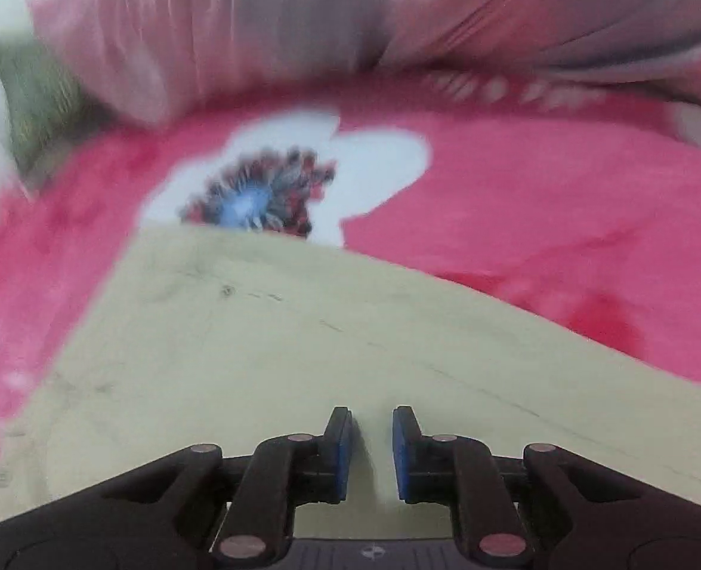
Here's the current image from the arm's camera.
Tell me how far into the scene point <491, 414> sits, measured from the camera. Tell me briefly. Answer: Measured from the camera, point <491, 414> is 0.155m away.
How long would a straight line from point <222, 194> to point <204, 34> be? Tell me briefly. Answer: Measured point to point, point <222, 194> and point <204, 34> are 0.131m apart.
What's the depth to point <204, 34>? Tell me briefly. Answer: The estimated depth of point <204, 34> from the camera is 0.295m.
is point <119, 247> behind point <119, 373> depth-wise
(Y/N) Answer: Y.
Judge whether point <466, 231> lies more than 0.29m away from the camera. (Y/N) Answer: N.
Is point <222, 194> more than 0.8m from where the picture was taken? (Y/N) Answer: N.
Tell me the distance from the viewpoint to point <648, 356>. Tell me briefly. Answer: The range from the camera to point <648, 356> is 0.147m.
